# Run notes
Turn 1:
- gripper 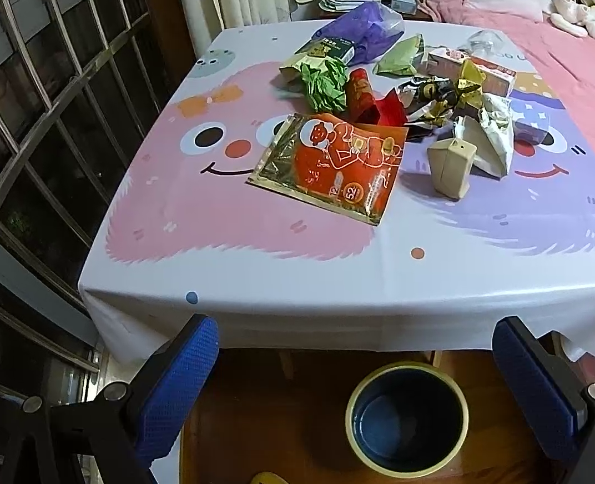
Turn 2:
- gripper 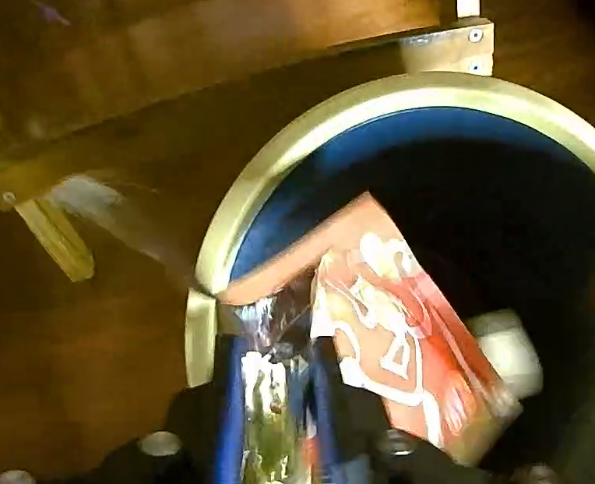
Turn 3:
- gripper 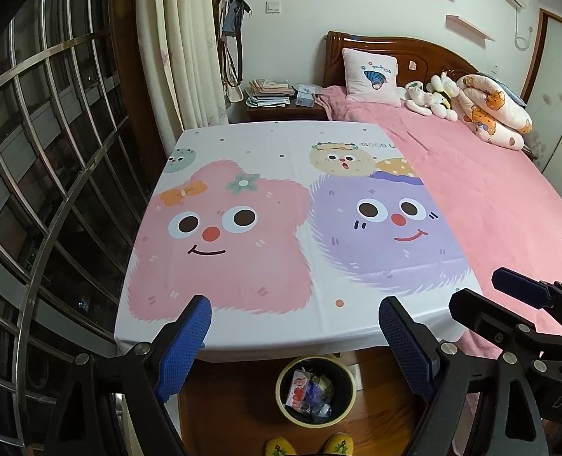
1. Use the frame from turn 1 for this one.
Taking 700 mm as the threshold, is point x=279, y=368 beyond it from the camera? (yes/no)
Yes.
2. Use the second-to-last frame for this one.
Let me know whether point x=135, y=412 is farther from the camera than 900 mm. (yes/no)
No.
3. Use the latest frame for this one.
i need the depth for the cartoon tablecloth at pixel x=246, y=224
Close to 469 mm.
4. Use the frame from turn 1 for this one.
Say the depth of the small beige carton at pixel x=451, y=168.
Maybe 319 mm.
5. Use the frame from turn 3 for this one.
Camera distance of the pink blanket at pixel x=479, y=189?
Looks like 792 mm.
